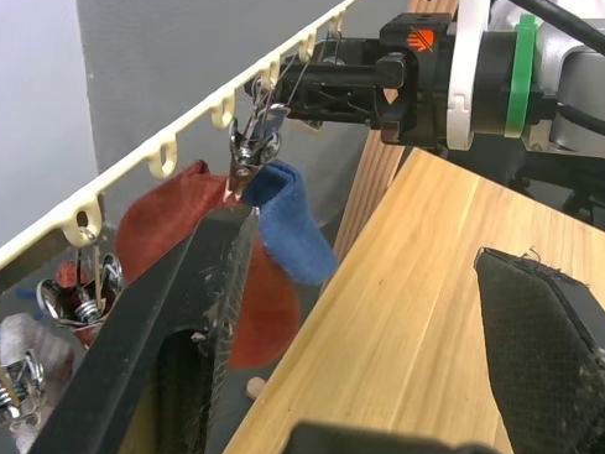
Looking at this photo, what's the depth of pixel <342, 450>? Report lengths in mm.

53 millimetres.

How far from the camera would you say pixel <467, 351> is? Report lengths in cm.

35.7 centimetres.

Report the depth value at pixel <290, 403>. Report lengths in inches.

11.7 inches.

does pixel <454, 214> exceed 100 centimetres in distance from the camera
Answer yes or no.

No.

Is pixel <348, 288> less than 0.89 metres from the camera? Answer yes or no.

Yes.

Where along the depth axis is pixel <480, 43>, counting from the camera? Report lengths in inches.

8.4 inches.

